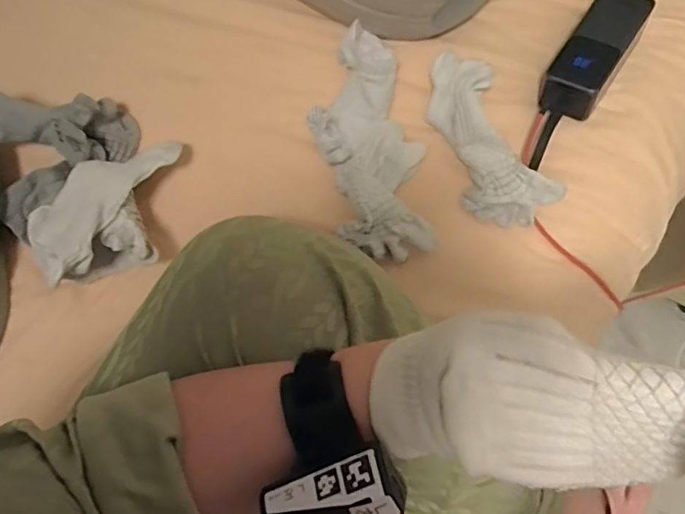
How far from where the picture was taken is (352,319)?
1.219ft

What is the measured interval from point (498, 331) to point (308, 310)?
0.148 m

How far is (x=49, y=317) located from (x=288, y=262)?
300mm

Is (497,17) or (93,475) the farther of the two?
(497,17)

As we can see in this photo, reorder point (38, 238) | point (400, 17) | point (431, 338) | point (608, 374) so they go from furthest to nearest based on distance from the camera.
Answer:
point (400, 17)
point (38, 238)
point (431, 338)
point (608, 374)

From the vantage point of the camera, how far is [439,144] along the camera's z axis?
0.545 meters

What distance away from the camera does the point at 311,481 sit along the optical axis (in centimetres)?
26.5

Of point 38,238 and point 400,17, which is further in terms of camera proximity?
point 400,17

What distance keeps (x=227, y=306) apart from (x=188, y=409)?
69 mm

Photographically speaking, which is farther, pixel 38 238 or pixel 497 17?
pixel 497 17

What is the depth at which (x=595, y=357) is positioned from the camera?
0.227 metres

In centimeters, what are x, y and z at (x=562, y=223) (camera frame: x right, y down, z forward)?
(22.0, -3.3, 55.0)

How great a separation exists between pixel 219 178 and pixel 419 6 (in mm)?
263

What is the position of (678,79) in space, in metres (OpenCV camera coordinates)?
(0.348, -0.184, 0.576)

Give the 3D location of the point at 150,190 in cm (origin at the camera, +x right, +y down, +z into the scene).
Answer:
(-20.4, -7.1, 55.8)

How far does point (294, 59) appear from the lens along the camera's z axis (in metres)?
0.573

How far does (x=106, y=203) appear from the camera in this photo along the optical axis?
1.577ft

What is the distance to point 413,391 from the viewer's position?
0.901 feet

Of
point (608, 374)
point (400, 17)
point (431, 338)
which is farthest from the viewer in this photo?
point (400, 17)

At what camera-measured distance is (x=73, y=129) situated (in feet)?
1.628

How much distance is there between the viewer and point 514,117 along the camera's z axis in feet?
1.869

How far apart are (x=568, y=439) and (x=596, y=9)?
0.487 metres

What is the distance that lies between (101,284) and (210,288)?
23.2 centimetres
